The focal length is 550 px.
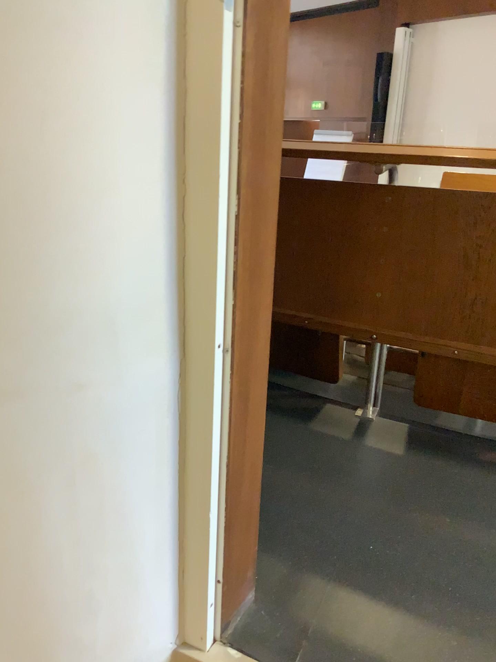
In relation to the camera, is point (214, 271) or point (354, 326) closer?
point (214, 271)

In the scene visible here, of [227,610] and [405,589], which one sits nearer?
[227,610]

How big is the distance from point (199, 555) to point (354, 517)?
0.50 meters

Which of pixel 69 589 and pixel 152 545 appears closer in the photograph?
pixel 69 589

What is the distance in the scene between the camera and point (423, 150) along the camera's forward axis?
4.35ft

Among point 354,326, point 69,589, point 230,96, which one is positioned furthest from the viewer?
point 354,326

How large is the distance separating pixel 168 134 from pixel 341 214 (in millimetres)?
971

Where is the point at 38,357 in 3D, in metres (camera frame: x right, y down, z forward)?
(-0.23, 0.04, 0.62)

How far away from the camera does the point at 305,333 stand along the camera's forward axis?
188cm

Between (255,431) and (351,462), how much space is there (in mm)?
649

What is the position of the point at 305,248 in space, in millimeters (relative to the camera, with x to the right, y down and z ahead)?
(172, -225, 1637)

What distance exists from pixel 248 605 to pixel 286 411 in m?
0.77

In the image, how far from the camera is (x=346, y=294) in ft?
5.31

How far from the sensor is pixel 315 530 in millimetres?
1161

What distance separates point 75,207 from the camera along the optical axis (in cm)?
59

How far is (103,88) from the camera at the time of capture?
576 millimetres

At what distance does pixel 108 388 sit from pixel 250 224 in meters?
0.28

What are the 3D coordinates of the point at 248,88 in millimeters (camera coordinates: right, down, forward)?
(1, -277, 645)

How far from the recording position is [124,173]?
615mm

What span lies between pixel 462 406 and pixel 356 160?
0.81 metres

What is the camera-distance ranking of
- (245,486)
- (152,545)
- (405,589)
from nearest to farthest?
1. (152,545)
2. (245,486)
3. (405,589)

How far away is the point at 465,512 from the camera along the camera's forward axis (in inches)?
48.9

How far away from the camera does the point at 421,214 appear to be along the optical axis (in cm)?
143
